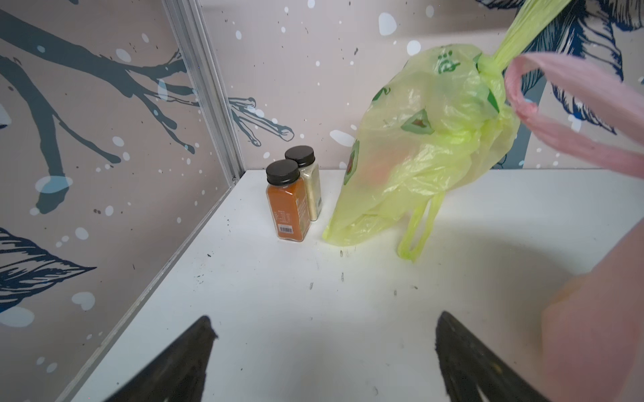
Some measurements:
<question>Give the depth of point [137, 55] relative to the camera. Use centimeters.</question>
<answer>About 33 centimeters from the camera.</answer>
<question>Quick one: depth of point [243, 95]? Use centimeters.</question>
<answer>Somewhere near 49 centimeters.</answer>
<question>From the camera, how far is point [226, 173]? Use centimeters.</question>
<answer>54 centimeters from the camera.</answer>
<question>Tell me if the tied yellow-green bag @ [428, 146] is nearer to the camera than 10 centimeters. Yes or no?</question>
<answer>No</answer>
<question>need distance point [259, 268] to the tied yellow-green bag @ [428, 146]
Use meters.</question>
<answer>0.25 meters</answer>
